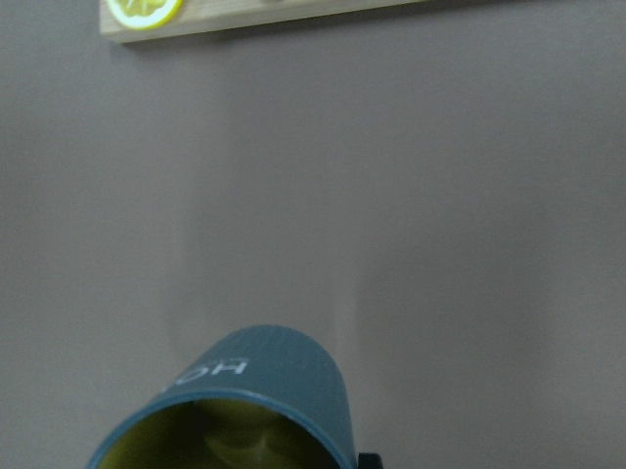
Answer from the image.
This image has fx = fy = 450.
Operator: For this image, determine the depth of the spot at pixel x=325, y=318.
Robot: 265 mm
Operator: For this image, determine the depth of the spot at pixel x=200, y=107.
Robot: 288 mm
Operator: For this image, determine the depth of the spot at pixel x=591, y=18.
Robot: 222 mm
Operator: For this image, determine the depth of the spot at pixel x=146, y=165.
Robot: 301 mm
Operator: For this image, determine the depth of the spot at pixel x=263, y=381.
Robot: 151 mm
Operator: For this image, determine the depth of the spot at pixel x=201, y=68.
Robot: 288 mm
